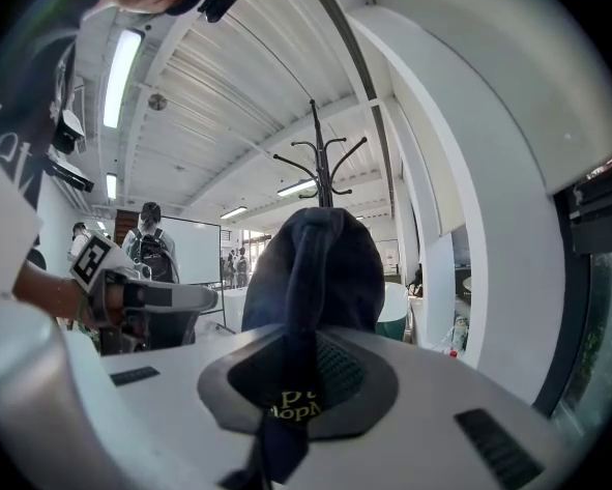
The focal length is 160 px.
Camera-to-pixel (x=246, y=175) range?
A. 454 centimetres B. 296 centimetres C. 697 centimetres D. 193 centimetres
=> B
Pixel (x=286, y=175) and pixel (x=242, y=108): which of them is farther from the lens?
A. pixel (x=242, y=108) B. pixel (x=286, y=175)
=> B
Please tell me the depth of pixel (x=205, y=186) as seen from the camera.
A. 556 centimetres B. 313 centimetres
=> B
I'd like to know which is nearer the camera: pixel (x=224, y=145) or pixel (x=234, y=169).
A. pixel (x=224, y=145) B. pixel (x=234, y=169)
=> A
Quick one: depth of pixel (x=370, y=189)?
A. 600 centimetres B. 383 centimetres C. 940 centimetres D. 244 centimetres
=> B
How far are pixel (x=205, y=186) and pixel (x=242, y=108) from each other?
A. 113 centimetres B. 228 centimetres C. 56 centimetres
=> B
